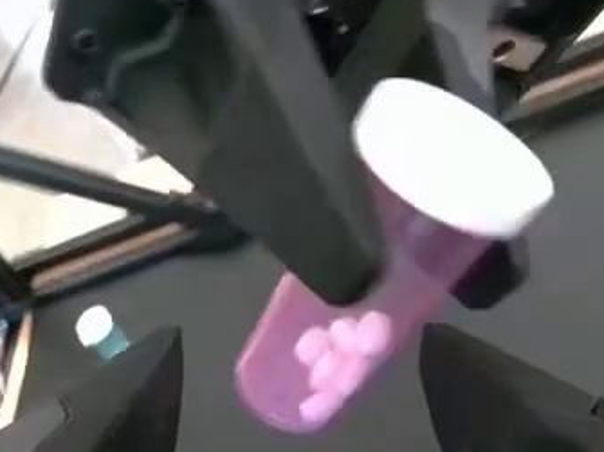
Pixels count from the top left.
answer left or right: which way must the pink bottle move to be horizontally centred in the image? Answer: left
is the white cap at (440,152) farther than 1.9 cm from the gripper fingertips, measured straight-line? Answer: Yes.
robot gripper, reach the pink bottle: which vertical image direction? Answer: up
